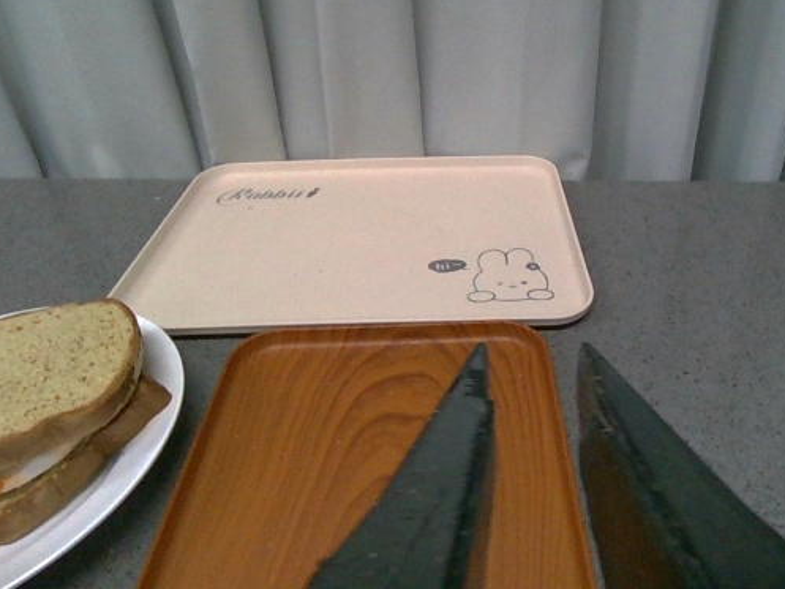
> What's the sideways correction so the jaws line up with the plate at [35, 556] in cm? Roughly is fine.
The off-center distance of the plate at [35, 556] from the gripper centerline is 20cm to the left.
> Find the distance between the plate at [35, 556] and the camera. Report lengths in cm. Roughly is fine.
The camera depth at the plate at [35, 556] is 28cm.
